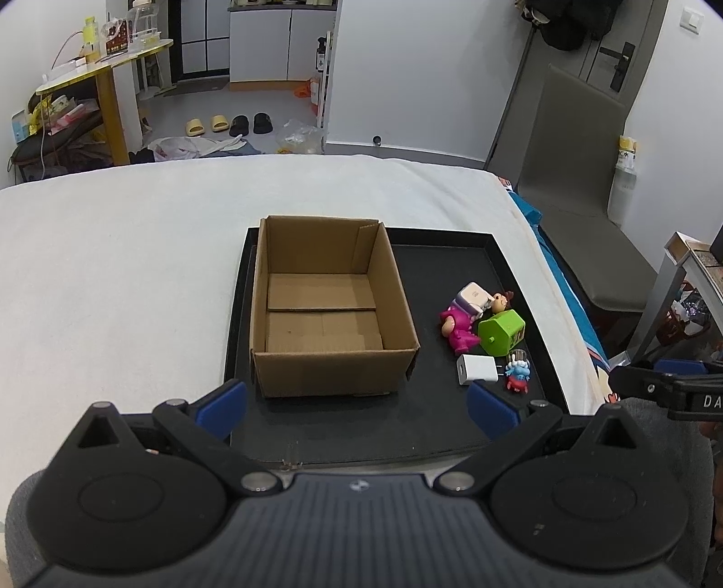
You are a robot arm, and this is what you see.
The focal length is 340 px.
At what distance from the camera does point 354,93 appear (centimeters)? Round it. Answer in a sentence.

Its depth is about 138cm.

Please determine how far apart the cardboard box at 324,312 and the white-covered bed at 112,281 are. (in centimeters) Round it. Tell me briefly.

About 33cm apart.

the depth at the white-covered bed at 112,281 (centimeters)? Round it. Tell me briefly.

41cm or so.

what is distance of point 294,276 to the camera
(in centimeters) Round it. Tell me briefly.

Roughly 45cm.

